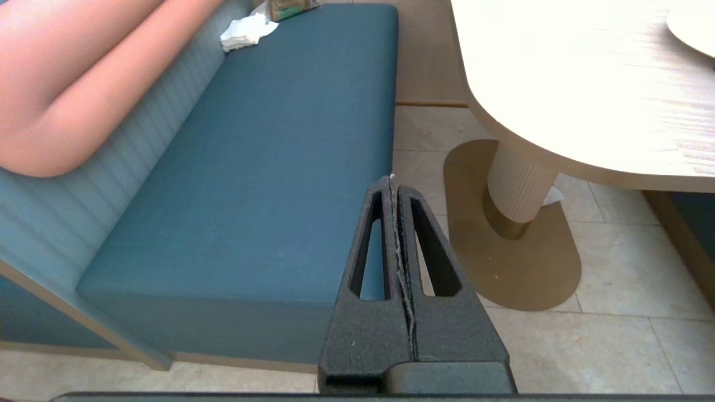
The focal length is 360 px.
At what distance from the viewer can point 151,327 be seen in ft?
2.370

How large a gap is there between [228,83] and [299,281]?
2.161ft

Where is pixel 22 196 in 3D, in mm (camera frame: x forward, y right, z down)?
(510, -474, -14)

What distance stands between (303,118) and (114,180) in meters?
0.405

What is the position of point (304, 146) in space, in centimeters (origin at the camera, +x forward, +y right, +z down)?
(79.5, -12.2, -13.0)

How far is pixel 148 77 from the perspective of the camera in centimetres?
67.7

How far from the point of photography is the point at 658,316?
1.060 meters

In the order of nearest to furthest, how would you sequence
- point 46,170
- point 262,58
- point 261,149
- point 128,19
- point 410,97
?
point 46,170 → point 128,19 → point 261,149 → point 262,58 → point 410,97

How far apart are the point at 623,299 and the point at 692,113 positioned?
3.007ft

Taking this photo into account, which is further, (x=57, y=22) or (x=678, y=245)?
(x=678, y=245)

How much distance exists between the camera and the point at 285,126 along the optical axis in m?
0.848

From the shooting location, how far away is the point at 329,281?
1.913 feet

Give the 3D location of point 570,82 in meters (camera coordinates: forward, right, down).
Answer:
(0.424, 0.243, -0.144)

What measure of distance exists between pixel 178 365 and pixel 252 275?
0.574m

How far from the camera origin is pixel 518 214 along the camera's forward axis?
1132mm

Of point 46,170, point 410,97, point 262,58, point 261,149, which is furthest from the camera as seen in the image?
point 410,97

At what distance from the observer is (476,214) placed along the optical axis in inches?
50.27

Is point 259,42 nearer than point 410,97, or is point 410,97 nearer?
point 259,42

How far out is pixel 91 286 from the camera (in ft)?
1.963

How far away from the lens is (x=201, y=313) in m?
0.632

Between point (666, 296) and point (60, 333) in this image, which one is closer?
point (60, 333)

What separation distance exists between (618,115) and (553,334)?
0.847 metres

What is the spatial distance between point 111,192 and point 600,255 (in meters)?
1.356
